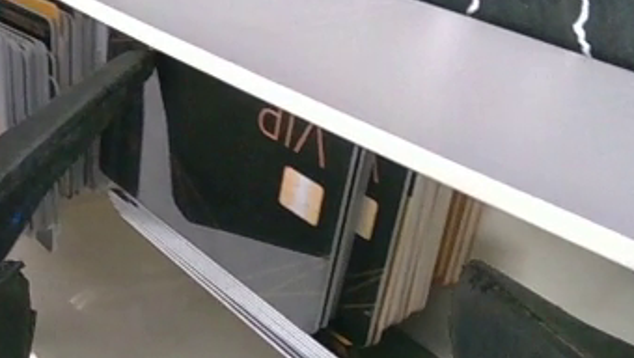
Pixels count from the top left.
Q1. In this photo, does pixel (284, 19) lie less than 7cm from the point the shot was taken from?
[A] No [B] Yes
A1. A

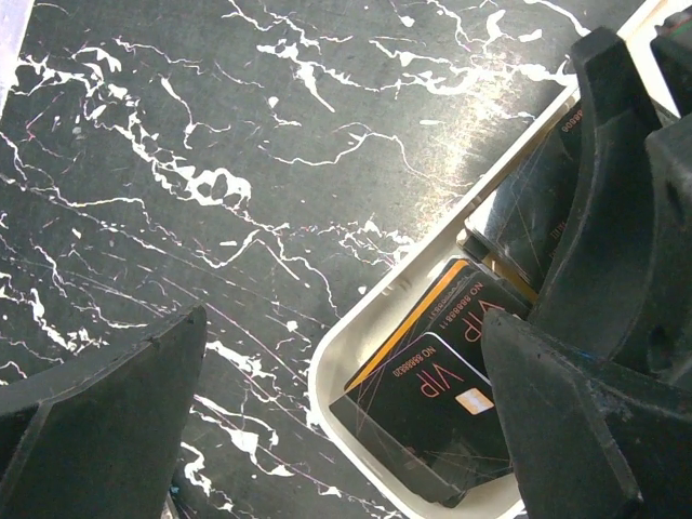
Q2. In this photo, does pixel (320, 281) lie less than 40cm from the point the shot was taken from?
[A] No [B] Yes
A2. B

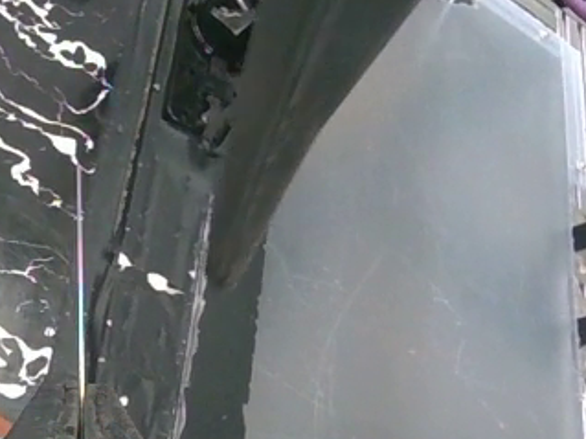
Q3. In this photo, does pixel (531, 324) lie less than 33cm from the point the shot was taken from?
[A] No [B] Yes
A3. A

